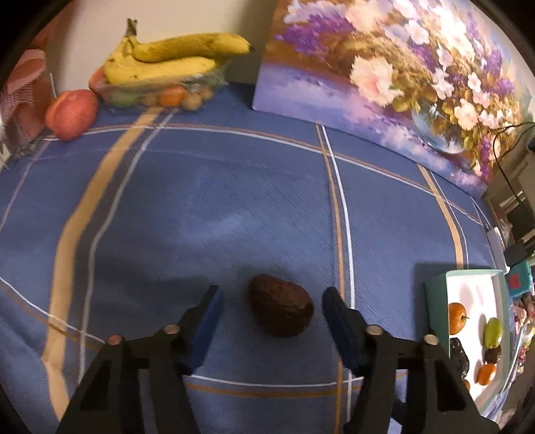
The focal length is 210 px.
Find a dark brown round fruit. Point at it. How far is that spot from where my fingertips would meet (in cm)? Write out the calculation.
Where the fingertips would meet: pixel (269, 287), depth ≈ 13.1 cm
Dark brown round fruit: pixel (283, 308), depth ≈ 10.9 cm
Forward = object depth - fingertip depth = 10.9 - 13.1 = -2.2 cm
Right of the fingertips ≈ 0.7 cm
Down from the fingertips ≈ 0.6 cm
Total distance = √(forward² + right² + down²) = √((-2.2)² + 0.7² + 0.6²) = 2.4 cm
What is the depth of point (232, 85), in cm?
26.3
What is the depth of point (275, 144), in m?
0.20
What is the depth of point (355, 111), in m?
0.23
